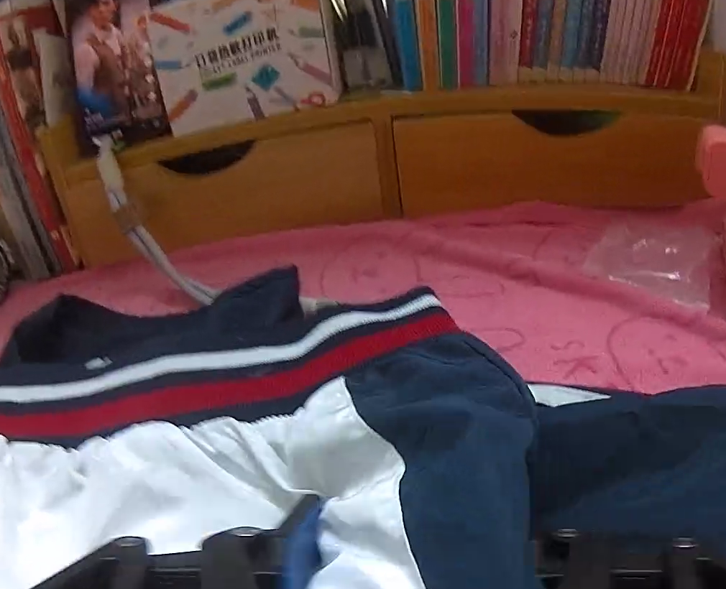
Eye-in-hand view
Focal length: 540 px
[request] Depth-wise, pixel (561, 82) or pixel (227, 577): which comes first? Answer in a sentence.
[reply] Pixel (561, 82) and pixel (227, 577) differ in depth, and the closer of them is pixel (227, 577).
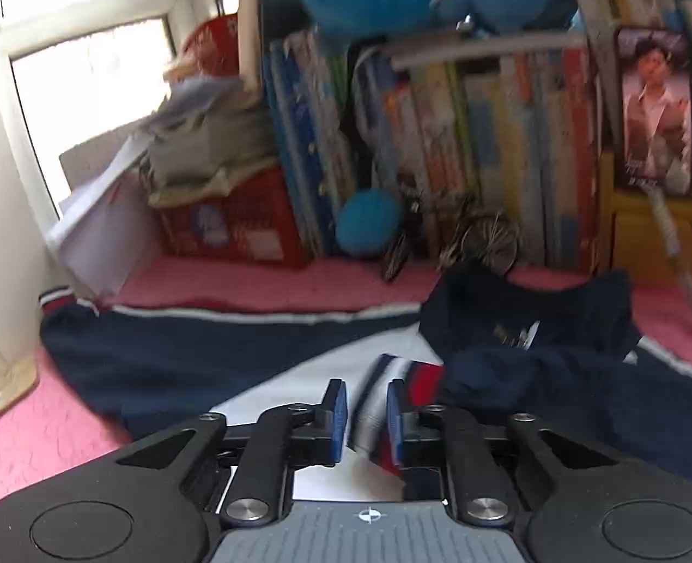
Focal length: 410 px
[request] Depth-wise, pixel (164, 100) or pixel (516, 166): which comes first? Answer in a sentence.
[reply] Pixel (164, 100) and pixel (516, 166) differ in depth, and the closer of them is pixel (516, 166).
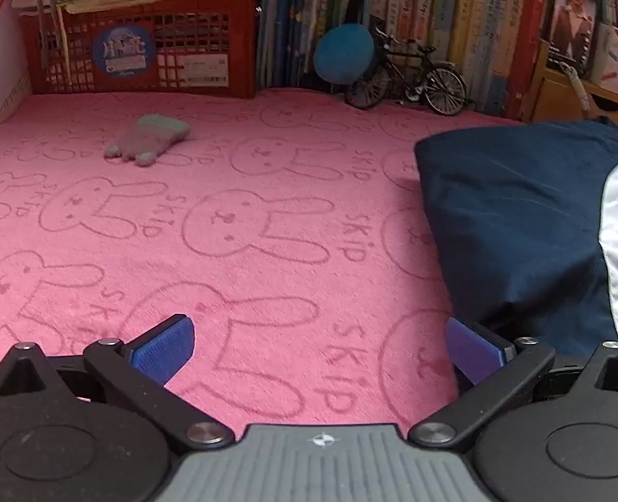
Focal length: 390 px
[request] Depth-wise, pixel (201, 435) or pixel (294, 100): which comes first? Answer in a sentence.
[reply] Pixel (201, 435) and pixel (294, 100) differ in depth, and the closer of them is pixel (201, 435).
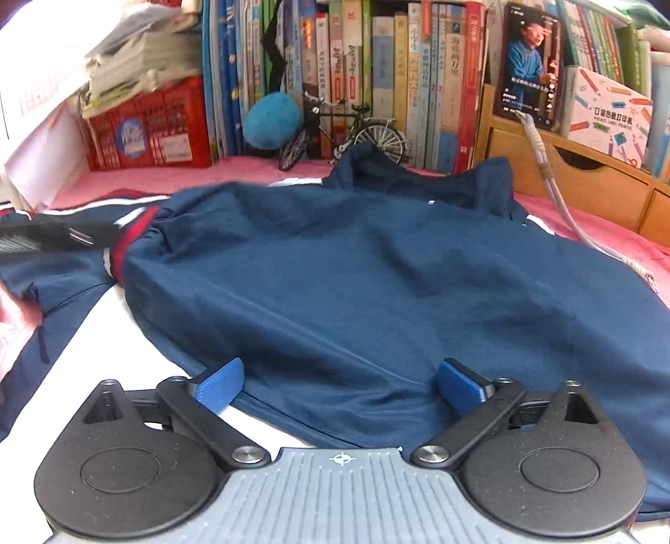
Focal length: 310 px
[request] Depth-wise, pixel (204, 422) or pixel (379, 378): which comes first? Answer in a sentence.
[reply] Pixel (204, 422) and pixel (379, 378) differ in depth, and the closer of them is pixel (204, 422).
